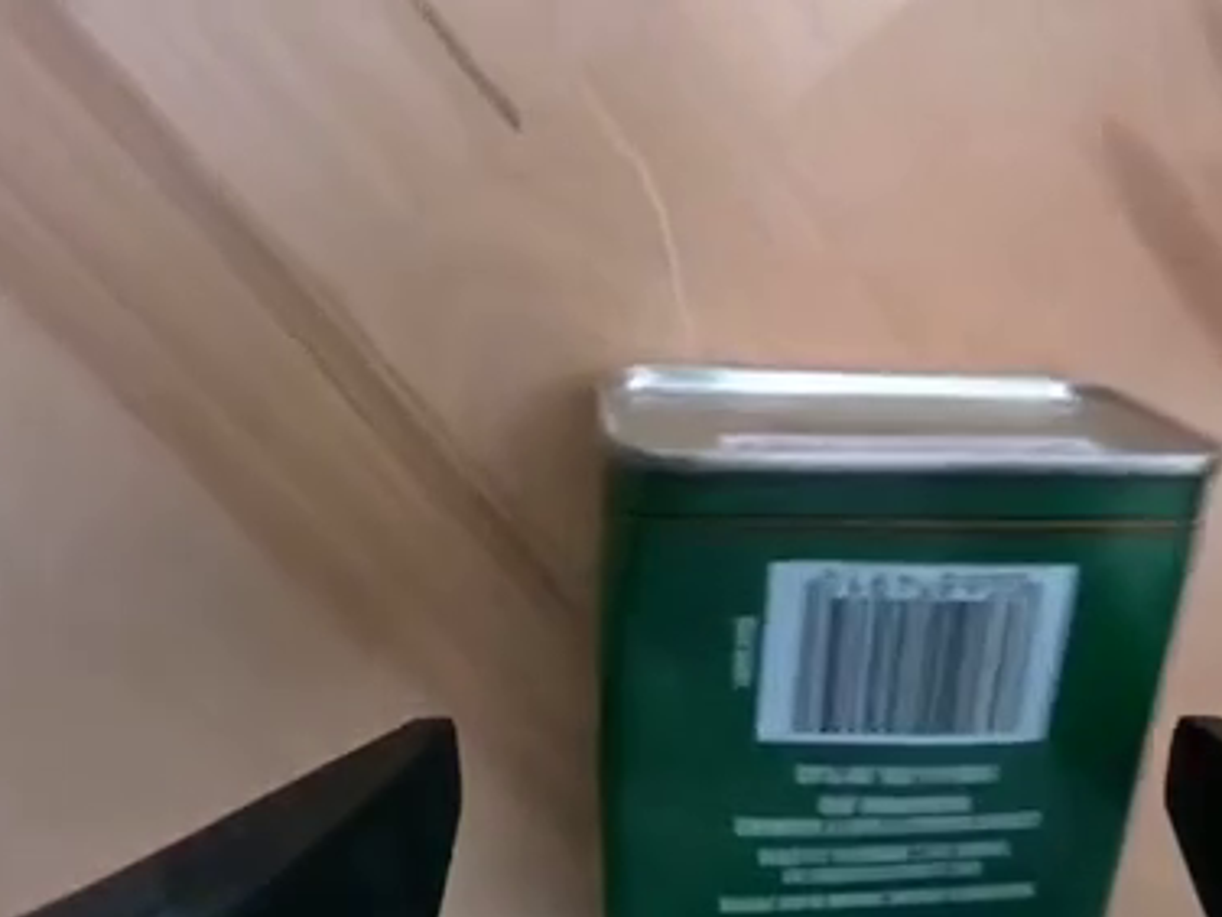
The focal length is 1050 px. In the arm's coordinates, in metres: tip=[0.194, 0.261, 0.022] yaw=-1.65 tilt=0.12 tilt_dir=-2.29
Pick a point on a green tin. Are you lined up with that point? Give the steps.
Green tin: pixel (901, 538)
Spot straight below the gripper: (841, 763)
Offset right in the image ~ 0.004 m
Offset up in the image ~ 0.027 m
Image right, in the arm's axes = (cos(yaw), sin(yaw)) = (cos(-1.65), sin(-1.65)) = (-0.079, -0.997)
Image up, in the arm's axes = (-sin(yaw), cos(yaw)) = (0.997, -0.079)
Move = offset right * image right + offset up * image up = 0.004 * (-0.079, -0.997) + 0.027 * (0.997, -0.079) = (0.027, -0.006) m
Target = tip + move = (0.194, 0.261) + (0.027, -0.006) = (0.221, 0.255) m
Length of the move = sqrt(0.027**2 + (-0.006)**2) = 0.028 m
Lined up (within 0.02 m)? 0.028 >= 0.02, so no
